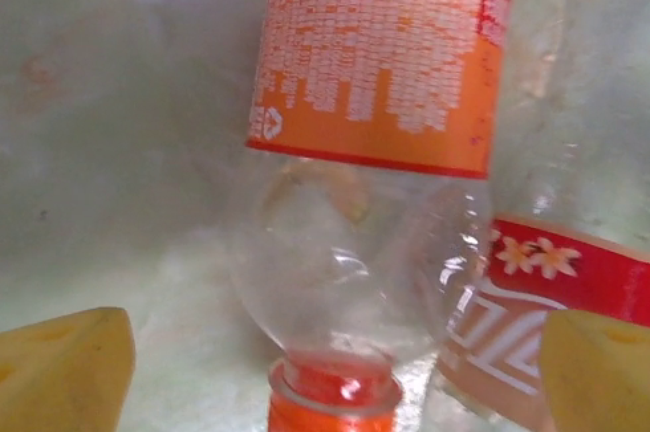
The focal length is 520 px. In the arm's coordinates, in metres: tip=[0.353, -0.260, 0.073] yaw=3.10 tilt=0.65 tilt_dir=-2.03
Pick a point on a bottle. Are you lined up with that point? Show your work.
Bottle: pixel (360, 210)
Spot straight below the gripper: (321, 292)
Gap right in the image ≈ 0.005 m
Gap up in the image ≈ 0.017 m
Image right, in the arm's axes = (cos(yaw), sin(yaw)) = (cos(3.10), sin(3.10)) = (-0.999, 0.042)
Image up, in the arm's axes = (-sin(yaw), cos(yaw)) = (-0.042, -0.999)
Move = gap right × image right + gap up × image up = 0.005 × (-0.999, 0.042) + 0.017 × (-0.042, -0.999) = (-0.006, -0.017) m
New position = tip + move = (0.353, -0.260) + (-0.006, -0.017) = (0.347, -0.277) m
Distance to move = √((-0.006)² + (-0.017)²) = 0.018 m
Lined up (within 0.02 m)? 0.018 < 0.02, so yes
